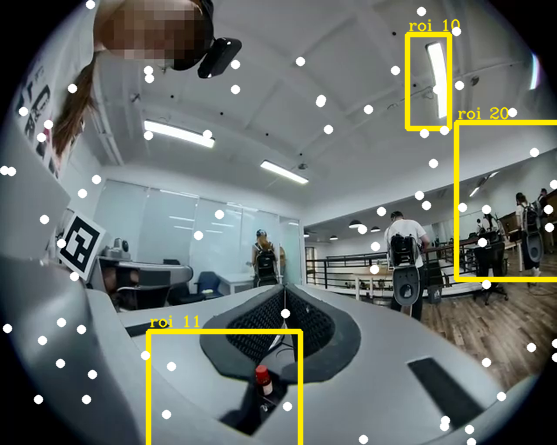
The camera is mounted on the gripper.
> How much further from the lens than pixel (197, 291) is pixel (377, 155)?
Around 0.79 meters, I think.
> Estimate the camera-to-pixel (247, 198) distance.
It's roughly 3.41 meters from the lens.
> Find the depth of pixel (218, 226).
Depth: 2.77 meters.
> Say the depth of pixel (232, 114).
Roughly 2.12 meters.
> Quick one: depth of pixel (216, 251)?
It's 2.60 meters away.
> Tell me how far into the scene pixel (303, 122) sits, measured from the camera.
Roughly 2.37 meters from the viewpoint.
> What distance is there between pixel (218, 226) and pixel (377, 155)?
4.28 meters
